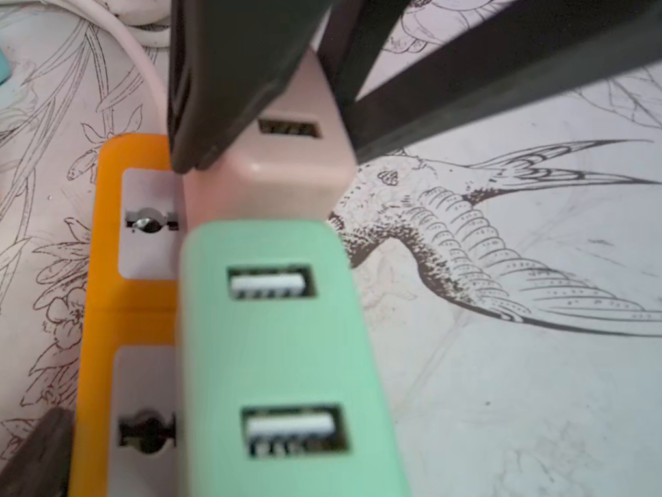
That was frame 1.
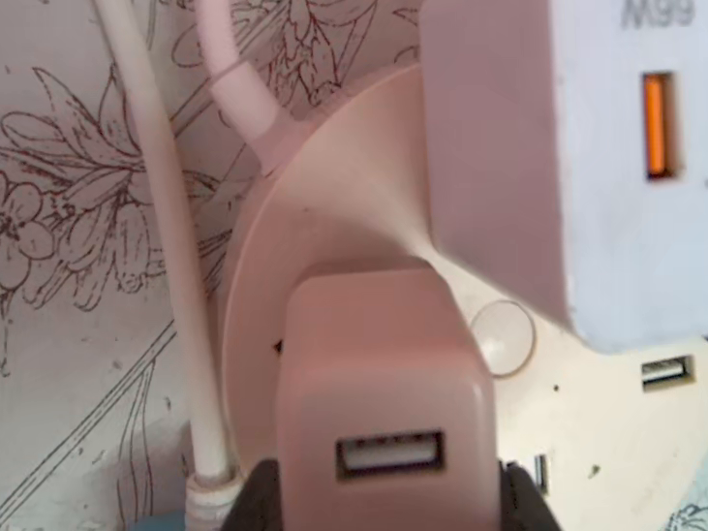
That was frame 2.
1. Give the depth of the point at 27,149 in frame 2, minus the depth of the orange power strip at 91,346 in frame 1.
62 millimetres
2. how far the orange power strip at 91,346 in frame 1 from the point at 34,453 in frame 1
Roughly 20 millimetres
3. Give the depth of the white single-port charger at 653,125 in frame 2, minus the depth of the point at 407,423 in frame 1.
-66 millimetres
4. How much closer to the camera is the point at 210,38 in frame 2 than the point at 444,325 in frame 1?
25 millimetres
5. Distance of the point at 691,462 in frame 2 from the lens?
Roughly 139 millimetres
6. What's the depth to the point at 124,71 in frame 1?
Roughly 181 millimetres
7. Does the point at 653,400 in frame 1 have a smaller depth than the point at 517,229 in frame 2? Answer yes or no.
No
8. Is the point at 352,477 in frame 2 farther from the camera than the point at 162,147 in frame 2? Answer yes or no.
No
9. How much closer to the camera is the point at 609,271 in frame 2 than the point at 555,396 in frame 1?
79 millimetres
